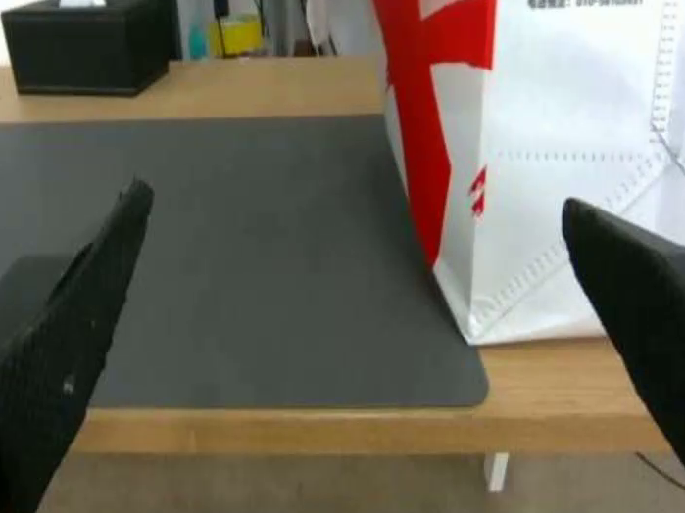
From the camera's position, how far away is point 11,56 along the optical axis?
66.3 centimetres

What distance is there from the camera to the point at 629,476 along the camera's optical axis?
1252mm

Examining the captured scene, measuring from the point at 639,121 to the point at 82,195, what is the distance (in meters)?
0.46

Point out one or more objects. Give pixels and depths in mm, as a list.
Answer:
- bag (554, 112): 248 mm

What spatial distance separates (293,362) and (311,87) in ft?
1.59

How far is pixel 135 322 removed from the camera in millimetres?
321

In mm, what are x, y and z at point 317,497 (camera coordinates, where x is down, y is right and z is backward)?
(427, -60, -1147)

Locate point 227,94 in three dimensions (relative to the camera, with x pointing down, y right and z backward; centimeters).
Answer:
(-18.0, -16.9, -68.8)

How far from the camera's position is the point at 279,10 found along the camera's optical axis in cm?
267.5

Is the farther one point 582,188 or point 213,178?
point 213,178

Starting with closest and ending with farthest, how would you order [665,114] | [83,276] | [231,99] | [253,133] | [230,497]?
1. [83,276]
2. [665,114]
3. [253,133]
4. [231,99]
5. [230,497]

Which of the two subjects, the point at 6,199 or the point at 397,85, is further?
the point at 6,199

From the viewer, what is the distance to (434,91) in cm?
27.2

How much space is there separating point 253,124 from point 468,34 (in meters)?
0.40

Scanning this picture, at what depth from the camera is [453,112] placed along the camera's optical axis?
0.27 m

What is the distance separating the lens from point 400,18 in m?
0.28

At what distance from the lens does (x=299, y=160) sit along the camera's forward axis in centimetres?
51.7

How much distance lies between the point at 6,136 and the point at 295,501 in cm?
85.0
